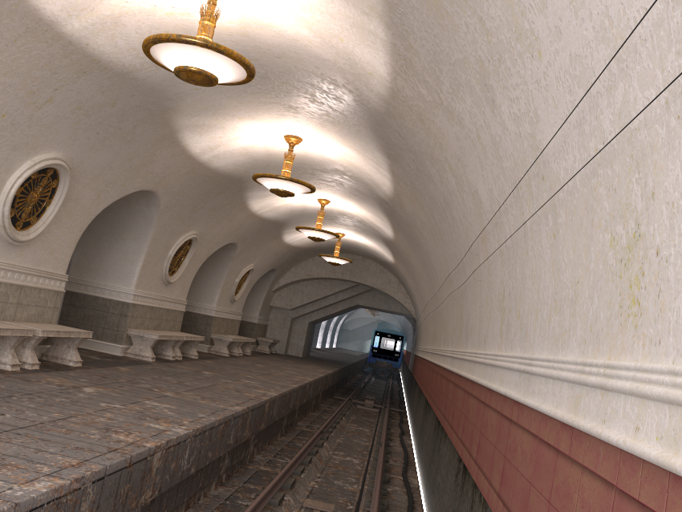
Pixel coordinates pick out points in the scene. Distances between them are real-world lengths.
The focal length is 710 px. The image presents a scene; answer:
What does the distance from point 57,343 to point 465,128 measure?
702cm

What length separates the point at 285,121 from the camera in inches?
406

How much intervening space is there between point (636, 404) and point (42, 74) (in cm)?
688

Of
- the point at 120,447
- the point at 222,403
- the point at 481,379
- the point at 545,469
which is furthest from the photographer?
the point at 222,403

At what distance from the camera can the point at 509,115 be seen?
13.3 ft

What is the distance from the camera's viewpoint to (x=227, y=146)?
37.6 ft

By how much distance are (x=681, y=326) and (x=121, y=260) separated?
12121 mm

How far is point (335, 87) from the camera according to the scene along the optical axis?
807 cm

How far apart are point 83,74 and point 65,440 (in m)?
4.25

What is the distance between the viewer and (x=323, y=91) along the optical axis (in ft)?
27.7

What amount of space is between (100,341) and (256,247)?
7.11 m

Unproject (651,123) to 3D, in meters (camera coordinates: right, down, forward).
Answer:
(0.92, -0.39, 2.15)

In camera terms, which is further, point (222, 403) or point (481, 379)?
point (222, 403)

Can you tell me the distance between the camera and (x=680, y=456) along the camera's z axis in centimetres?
174

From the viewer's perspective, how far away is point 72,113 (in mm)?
8206

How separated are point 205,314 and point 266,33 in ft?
41.0

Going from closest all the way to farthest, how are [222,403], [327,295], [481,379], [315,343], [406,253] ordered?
[481,379] → [222,403] → [406,253] → [327,295] → [315,343]

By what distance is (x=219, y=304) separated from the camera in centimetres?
1916

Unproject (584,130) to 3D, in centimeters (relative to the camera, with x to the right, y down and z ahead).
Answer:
(95, -49, 283)

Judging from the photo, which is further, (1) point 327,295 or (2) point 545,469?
(1) point 327,295

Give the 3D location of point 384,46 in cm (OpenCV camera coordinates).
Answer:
(36, -174, 593)

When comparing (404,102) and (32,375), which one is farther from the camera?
(32,375)

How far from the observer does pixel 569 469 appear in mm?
2748
